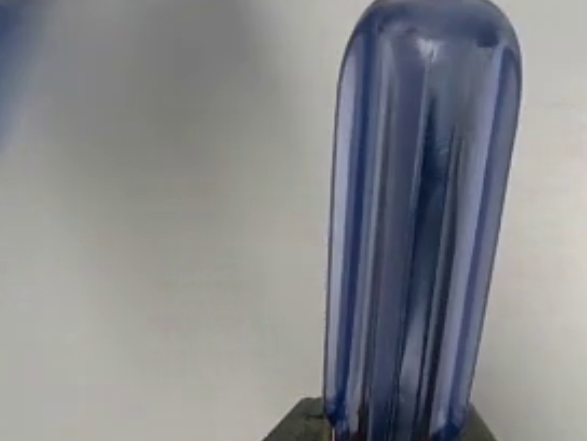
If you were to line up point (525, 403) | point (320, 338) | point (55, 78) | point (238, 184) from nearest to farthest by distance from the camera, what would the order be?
1. point (525, 403)
2. point (320, 338)
3. point (238, 184)
4. point (55, 78)

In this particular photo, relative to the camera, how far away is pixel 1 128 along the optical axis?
1.403ft

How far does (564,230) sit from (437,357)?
237 millimetres

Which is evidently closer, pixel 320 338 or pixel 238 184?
pixel 320 338

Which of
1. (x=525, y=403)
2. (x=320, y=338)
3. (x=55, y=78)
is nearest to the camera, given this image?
(x=525, y=403)

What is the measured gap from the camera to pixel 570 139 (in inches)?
13.02

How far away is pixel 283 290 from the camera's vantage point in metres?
0.362

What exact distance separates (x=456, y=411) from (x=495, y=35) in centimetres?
5.0

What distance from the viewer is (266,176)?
0.374 meters

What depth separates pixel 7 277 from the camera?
412 millimetres

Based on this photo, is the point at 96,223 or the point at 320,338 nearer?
the point at 320,338

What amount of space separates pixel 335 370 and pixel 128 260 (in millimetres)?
290

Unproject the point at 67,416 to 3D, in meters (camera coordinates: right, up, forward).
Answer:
(-0.100, -0.088, 0.388)

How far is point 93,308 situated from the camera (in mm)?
393

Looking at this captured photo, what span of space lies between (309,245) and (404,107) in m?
0.268

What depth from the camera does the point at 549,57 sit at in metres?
0.340

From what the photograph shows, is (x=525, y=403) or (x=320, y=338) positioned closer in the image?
(x=525, y=403)

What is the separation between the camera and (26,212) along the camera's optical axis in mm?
414

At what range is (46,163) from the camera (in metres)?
0.415

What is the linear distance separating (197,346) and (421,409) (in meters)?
0.271

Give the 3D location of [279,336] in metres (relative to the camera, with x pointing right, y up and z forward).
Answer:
(-0.005, -0.049, 0.359)

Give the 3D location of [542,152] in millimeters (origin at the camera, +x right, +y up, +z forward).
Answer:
(100, 27, 334)

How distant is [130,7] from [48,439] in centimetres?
19.9
